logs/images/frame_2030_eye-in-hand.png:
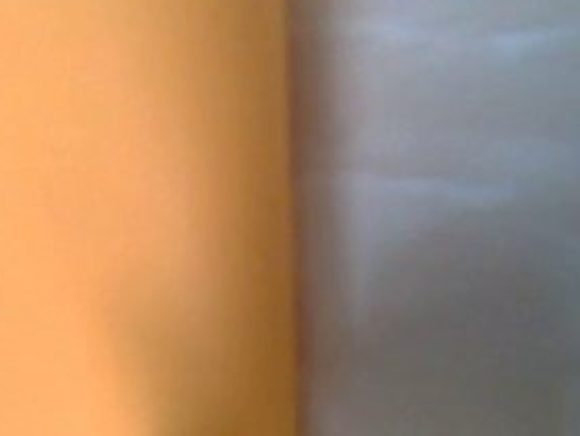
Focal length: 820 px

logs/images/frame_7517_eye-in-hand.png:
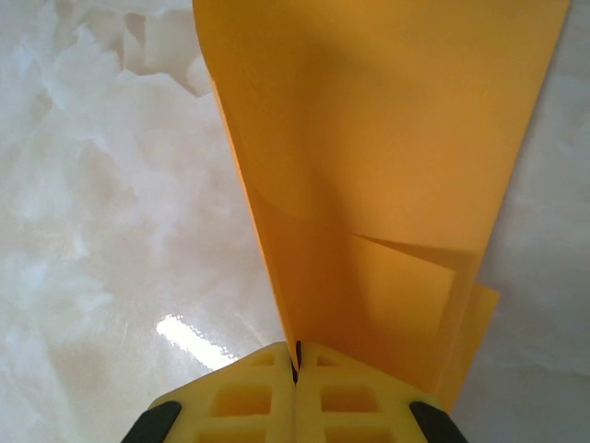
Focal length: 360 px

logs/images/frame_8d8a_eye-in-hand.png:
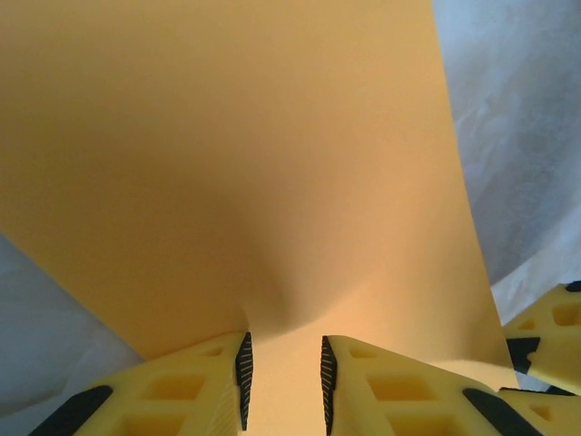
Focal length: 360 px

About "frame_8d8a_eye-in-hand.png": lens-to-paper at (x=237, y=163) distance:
8 cm
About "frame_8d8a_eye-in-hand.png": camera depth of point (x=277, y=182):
8 cm
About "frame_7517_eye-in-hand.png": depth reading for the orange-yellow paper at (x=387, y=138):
9 cm
